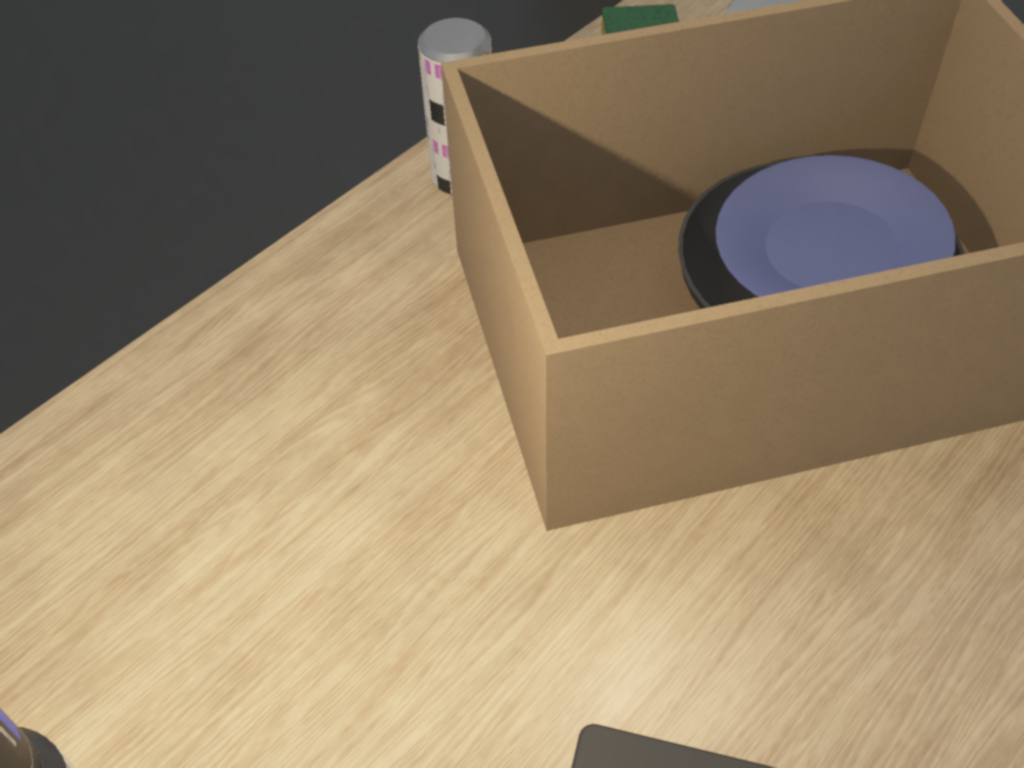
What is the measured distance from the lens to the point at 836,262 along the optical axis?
786 millimetres

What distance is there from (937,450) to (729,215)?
218 mm

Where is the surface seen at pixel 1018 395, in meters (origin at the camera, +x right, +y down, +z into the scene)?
(0.326, 0.007, 0.723)

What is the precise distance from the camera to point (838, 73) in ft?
2.67

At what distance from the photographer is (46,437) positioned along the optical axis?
0.76 metres

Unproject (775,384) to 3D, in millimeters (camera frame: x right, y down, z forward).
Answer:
(151, 0, 645)

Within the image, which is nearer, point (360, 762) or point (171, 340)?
point (360, 762)

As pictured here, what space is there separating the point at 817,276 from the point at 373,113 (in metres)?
1.48

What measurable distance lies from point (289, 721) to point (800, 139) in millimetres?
555

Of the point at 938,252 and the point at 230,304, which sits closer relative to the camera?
the point at 938,252

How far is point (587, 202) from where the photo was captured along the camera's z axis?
849 millimetres

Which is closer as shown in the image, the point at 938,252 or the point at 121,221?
the point at 938,252

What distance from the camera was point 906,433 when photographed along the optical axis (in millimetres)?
725

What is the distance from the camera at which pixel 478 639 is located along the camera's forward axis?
25.99 inches

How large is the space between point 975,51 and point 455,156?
37.2cm

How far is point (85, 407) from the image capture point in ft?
2.55

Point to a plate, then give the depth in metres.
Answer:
(829, 224), 0.810 metres

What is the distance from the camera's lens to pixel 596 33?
104.2 cm
